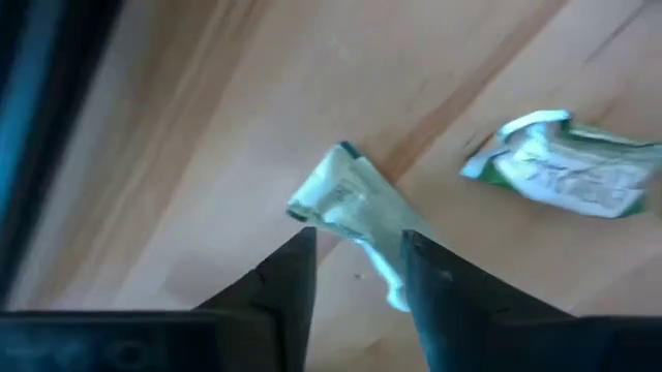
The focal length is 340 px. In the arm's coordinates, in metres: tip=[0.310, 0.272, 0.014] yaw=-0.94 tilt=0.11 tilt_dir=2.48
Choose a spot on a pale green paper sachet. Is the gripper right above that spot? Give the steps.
Pale green paper sachet: pixel (347, 196)
Going straight down, the gripper lands at: (364, 243)
Error right in the image: about -0.005 m
Error up in the image: about 0.016 m
Image right, in the arm's axes = (cos(yaw), sin(yaw)) = (cos(-0.94), sin(-0.94)) = (0.590, -0.808)
Image up, in the arm's axes = (-sin(yaw), cos(yaw)) = (0.808, 0.590)
Move = error right * image right + error up * image up = -0.005 * (0.590, -0.808) + 0.016 * (0.808, 0.590) = (0.010, 0.013) m
New position = tip + move = (0.310, 0.272) + (0.010, 0.013) = (0.320, 0.285) m
Length of the move = sqrt(0.010^2 + 0.013^2) = 0.016 m
Lined up (within 0.02 m)? 0.016 < 0.02, so yes
